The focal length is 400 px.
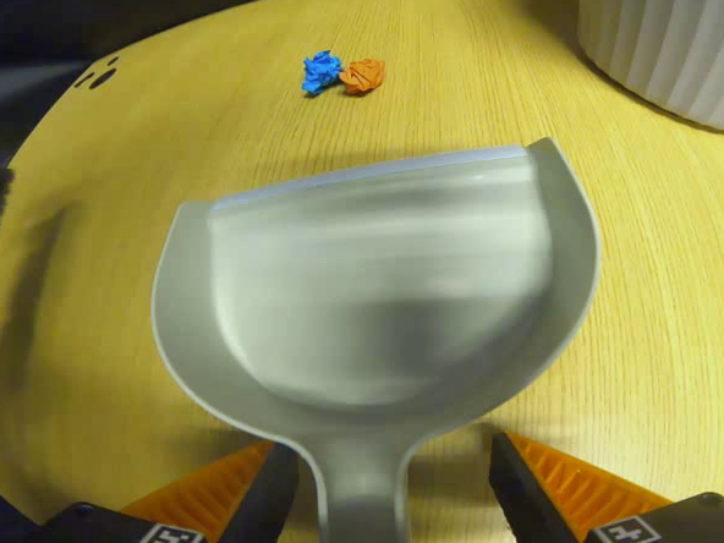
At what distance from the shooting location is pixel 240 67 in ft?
0.961

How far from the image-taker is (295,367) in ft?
0.516

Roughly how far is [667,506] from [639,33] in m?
0.257

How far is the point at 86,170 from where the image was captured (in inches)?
11.07

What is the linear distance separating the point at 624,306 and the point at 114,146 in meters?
0.393

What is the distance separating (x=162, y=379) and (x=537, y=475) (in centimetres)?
17.3

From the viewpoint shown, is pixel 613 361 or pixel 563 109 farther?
pixel 563 109

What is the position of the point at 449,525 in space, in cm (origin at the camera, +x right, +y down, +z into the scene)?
(3.1, 10.9, 11.7)

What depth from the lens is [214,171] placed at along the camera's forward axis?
228mm

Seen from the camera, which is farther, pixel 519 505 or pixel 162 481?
pixel 162 481

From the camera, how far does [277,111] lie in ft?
0.800

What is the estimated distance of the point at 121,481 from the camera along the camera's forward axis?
0.150 meters

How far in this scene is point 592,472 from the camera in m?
0.093

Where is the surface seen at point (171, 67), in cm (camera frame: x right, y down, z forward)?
(-21.2, -25.2, 33.9)

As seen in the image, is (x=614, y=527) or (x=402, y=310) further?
(x=402, y=310)

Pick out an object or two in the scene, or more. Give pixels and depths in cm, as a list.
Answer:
- dustpan (374,281): 16.4 cm
- blue paper wad (319,72): 22.8 cm

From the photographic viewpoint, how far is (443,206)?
0.164m

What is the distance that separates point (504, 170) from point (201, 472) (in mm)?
179
